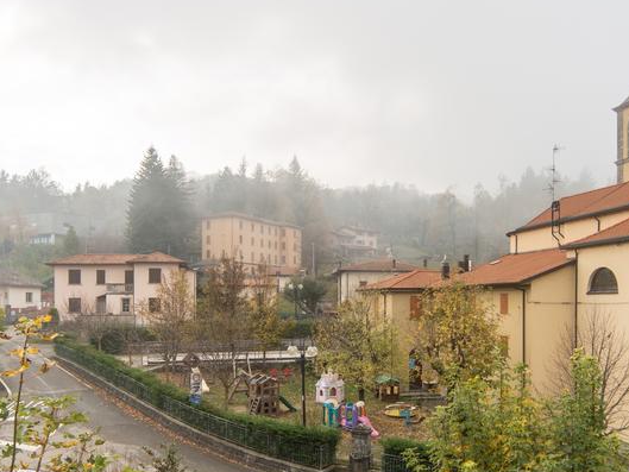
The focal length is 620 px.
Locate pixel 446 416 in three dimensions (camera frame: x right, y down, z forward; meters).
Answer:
(1.68, 2.31, 7.56)

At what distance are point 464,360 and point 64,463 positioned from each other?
68.0ft

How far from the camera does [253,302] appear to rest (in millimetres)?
35852

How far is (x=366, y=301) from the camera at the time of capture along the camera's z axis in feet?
112

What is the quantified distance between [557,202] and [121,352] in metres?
28.1

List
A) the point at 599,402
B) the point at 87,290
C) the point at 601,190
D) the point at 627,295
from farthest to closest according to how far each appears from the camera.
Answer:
the point at 87,290
the point at 601,190
the point at 627,295
the point at 599,402

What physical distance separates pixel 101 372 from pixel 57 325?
52.7 ft

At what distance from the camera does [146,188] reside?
249 feet

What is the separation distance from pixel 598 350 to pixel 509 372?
13.7 meters

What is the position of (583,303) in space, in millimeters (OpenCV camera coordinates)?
(10433, 2718, 23384)

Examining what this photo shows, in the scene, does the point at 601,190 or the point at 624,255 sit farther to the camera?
the point at 601,190

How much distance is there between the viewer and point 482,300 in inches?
1014

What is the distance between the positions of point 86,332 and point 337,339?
22814mm

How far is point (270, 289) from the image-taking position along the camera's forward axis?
129 ft

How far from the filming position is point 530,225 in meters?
33.2

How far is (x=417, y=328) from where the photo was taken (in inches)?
1052

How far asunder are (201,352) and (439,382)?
16140 millimetres

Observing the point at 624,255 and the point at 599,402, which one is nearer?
the point at 599,402

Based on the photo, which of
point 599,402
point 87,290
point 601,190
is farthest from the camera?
point 87,290

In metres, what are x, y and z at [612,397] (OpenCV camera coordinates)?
(9.69, 5.29, 19.18)

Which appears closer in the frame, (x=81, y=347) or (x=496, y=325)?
(x=496, y=325)

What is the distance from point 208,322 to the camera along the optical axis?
3322 centimetres

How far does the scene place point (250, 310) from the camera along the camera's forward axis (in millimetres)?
33467
